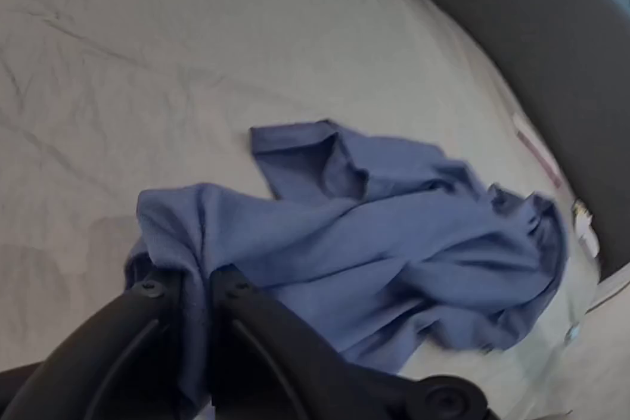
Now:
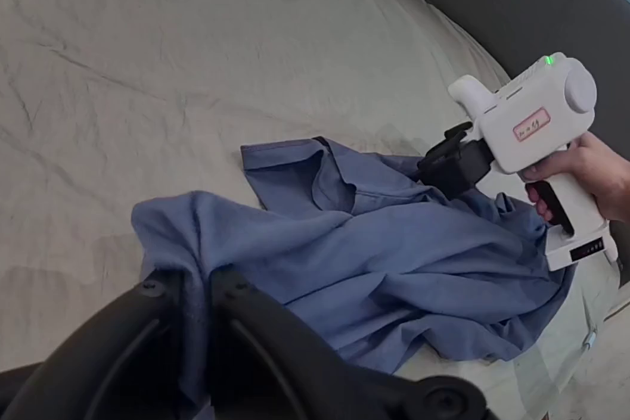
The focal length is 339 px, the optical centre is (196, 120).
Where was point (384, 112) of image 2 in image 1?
[384, 96]
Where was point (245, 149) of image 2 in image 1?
[254, 131]
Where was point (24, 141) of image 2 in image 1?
[14, 119]
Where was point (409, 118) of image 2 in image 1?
[410, 106]
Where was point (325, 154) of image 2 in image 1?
[336, 138]
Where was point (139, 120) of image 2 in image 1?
[140, 96]
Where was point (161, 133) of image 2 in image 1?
[164, 111]
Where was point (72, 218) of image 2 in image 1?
[71, 205]
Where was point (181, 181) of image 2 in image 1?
[187, 164]
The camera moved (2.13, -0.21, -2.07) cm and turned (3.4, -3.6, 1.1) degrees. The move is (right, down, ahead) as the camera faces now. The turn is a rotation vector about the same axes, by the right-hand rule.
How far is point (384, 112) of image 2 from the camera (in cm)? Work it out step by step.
Match in image 1: (384, 96)
Lens distortion: too large to triangulate
Depth ≈ 41.0 cm
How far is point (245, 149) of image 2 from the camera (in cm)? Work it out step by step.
Match in image 1: (254, 131)
Lens distortion: small
Corrected for the turn = (254, 131) rotated by (-3.4, 3.6, -1.1) degrees = (277, 150)
Shift in x = 277 − 245 = 32 px
Pixels from centre = 277 − 196 = 81 px
Depth = (focal length × move right − pixels from centre × move ahead) ÷ shift = (339 × 2.13 − 81 × (-2.07)) ÷ 32 = (722.07 − (-167.67)) ÷ 32 = 889.74 ÷ 32 = 27.8 cm
